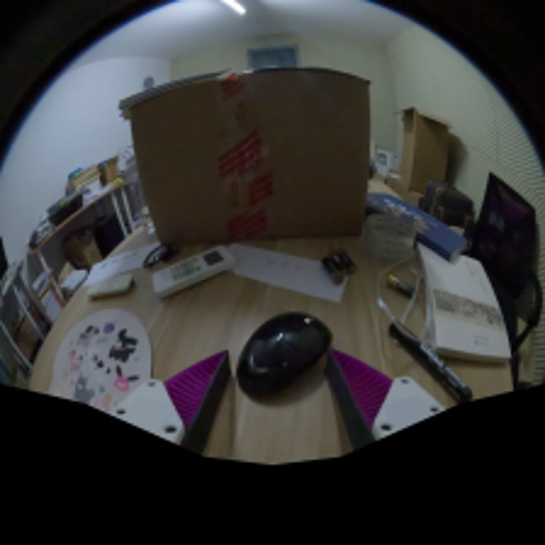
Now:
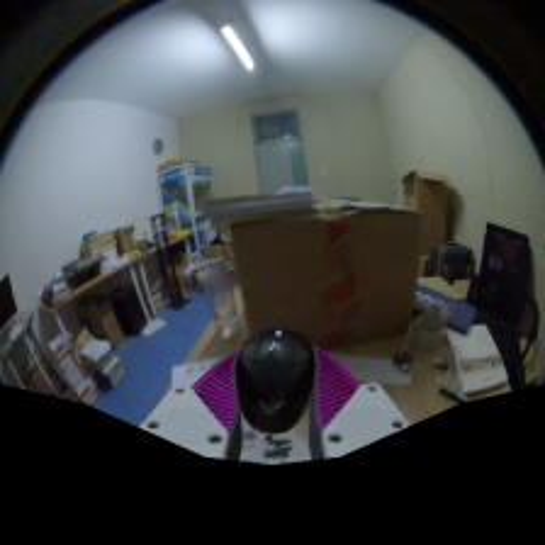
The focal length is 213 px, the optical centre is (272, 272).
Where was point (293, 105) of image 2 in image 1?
[293, 42]
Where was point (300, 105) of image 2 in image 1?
[300, 43]
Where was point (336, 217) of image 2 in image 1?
[233, 76]
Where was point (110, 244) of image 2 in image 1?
[94, 177]
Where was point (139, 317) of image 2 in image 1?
[120, 243]
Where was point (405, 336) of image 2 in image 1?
[353, 241]
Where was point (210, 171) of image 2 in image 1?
hidden
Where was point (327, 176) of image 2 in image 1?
hidden
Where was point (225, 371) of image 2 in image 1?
on the gripper
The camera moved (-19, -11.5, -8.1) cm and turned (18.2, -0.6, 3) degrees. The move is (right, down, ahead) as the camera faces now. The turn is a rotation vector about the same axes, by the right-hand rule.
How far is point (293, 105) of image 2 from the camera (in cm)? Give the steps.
Same point in image 1: (293, 42)
Lens distortion: too large to triangulate
Depth ≈ 300.2 cm
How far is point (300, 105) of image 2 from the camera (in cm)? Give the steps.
Same point in image 1: (300, 43)
Lens distortion: too large to triangulate
Depth ≈ 298.4 cm
